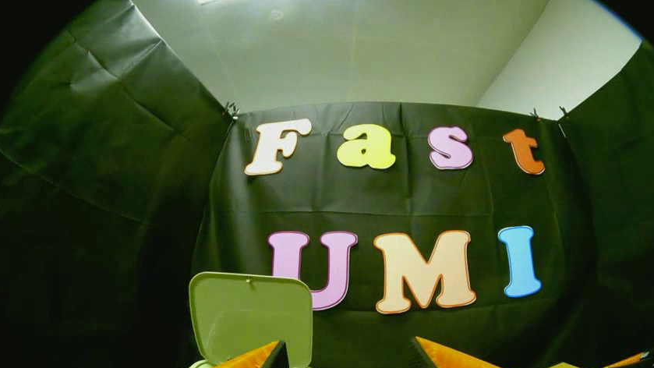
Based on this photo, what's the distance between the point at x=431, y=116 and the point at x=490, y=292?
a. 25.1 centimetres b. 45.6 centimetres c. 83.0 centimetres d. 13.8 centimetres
c
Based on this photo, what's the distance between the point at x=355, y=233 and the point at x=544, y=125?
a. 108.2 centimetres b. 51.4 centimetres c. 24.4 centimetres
a
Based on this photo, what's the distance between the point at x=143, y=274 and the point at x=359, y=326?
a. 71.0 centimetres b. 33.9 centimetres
a
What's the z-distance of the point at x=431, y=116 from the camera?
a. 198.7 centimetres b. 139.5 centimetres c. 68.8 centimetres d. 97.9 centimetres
d
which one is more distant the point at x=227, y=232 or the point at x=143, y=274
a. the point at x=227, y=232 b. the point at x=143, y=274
a
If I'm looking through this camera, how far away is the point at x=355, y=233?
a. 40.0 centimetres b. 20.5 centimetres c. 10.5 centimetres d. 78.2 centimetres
d
